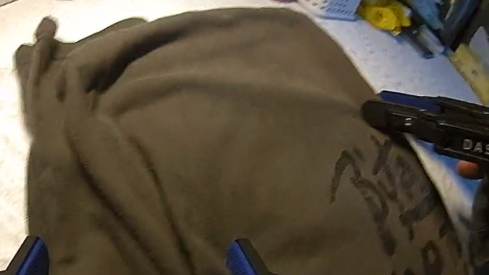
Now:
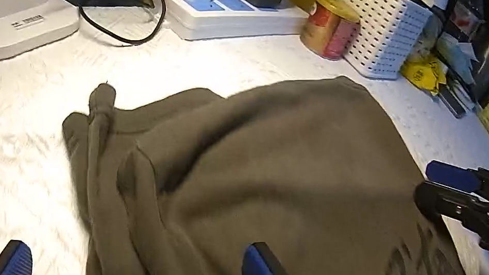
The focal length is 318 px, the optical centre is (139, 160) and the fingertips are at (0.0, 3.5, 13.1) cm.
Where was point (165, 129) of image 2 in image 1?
[92, 44]
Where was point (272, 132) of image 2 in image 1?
[203, 48]
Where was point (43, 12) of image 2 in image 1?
out of view
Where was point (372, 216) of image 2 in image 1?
[312, 120]
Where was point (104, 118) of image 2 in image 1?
[46, 43]
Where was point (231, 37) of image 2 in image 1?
out of view
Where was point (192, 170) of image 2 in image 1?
[119, 76]
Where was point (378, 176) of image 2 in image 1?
[318, 88]
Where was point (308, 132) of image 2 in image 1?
[241, 48]
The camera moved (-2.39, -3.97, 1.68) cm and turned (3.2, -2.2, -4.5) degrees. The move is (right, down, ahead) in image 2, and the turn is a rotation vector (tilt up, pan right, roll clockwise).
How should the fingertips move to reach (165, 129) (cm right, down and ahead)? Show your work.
In image 1: (92, 44)
Lens distortion: too large to triangulate
Depth ≈ 14.4 cm
Right of the camera = (x - centre x) × depth / focal length = (165 - 139) × 14.4 / 318 = 1.2 cm
Down from the camera = (y - centre y) × depth / focal length = (129 - 160) × 14.4 / 318 = -1.4 cm
Offset = (right, down, depth) - fingertips = (1.2, -1.4, 14.4) - (0.0, 3.5, 13.1) = (1.2, -4.9, 1.3) cm
Between the fingers? no
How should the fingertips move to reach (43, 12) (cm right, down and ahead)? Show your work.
In image 1: out of view, so can't triangulate
Depth ≈ 23.8 cm
Right of the camera ≈ -8.1 cm
Down from the camera ≈ -12.6 cm
Offset = (right, down, depth) - fingertips = (-8.1, -12.6, 23.8) - (0.0, 3.5, 13.1) = (-8.1, -16.1, 10.7) cm
Between the fingers? no
